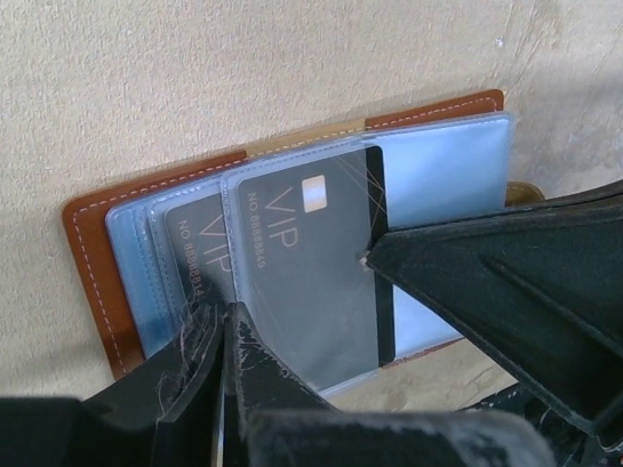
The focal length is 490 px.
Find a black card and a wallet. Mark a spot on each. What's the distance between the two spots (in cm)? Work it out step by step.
Black card: pixel (196, 219), depth ≈ 14.5 cm
Wallet: pixel (85, 214), depth ≈ 13.5 cm
Gap across the image ≈ 2.9 cm
Depth gap = 14.5 - 13.5 = 1.0 cm
Distance = √(gap across the image² + depth gap²) = √(2.9² + 1.0²) = 3.1 cm
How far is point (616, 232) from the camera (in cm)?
13.2
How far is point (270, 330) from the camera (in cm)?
16.9
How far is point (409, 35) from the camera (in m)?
0.168
